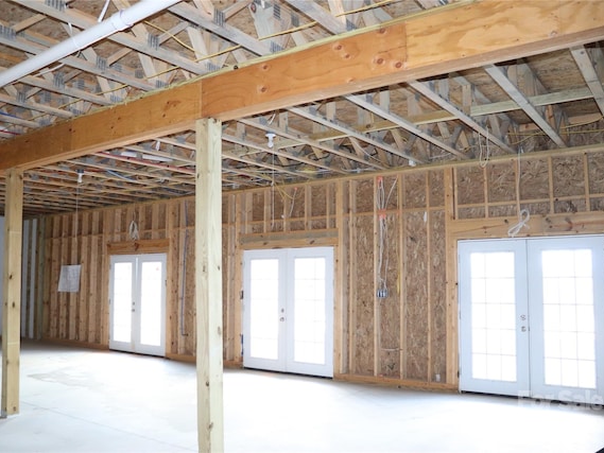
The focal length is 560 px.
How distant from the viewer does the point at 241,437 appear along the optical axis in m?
5.65

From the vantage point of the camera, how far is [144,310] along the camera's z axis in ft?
37.9

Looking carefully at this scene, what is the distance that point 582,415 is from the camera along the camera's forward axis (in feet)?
21.3

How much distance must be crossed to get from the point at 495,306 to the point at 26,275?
12.1 metres

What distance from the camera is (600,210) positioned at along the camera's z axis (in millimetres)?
7021

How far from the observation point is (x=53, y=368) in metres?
9.64

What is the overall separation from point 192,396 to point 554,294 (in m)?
4.96

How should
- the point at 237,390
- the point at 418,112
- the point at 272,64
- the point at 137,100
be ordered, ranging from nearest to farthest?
1. the point at 272,64
2. the point at 137,100
3. the point at 418,112
4. the point at 237,390

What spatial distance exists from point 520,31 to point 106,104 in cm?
386

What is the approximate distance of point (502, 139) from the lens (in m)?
7.02

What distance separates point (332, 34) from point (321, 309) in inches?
231

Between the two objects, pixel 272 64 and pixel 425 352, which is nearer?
pixel 272 64

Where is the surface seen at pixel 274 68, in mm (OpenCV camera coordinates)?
(-202, -1155, 4051)

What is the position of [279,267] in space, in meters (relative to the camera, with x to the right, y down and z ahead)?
(-0.39, 0.71, 9.58)

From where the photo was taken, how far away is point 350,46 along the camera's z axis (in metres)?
3.67

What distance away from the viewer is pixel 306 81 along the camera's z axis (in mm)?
3869

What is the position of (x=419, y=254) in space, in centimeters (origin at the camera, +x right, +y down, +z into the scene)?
(173, 41, 823)

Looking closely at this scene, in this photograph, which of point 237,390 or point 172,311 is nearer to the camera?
point 237,390

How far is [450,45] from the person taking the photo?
10.7 feet

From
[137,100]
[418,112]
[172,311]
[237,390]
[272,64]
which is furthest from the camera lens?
[172,311]

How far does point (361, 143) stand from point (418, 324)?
2.76 meters

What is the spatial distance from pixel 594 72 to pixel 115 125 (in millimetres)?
4261

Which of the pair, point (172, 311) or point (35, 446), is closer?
point (35, 446)
